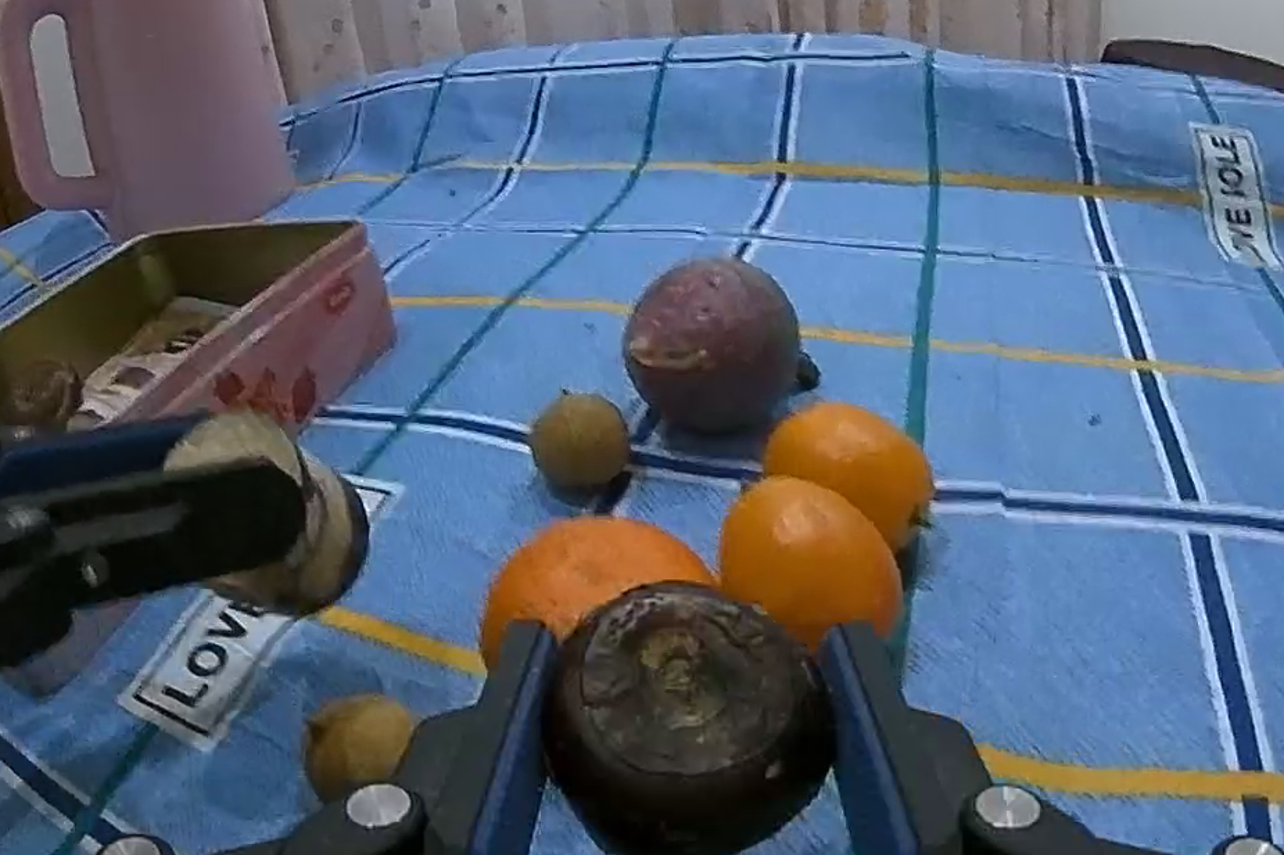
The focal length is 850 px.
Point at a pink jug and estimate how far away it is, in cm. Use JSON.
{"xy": [176, 85], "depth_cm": 42.9}
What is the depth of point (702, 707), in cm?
10.3
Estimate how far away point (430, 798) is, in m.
0.08
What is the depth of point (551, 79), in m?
0.49
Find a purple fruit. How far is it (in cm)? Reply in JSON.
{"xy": [709, 348], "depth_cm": 21.9}
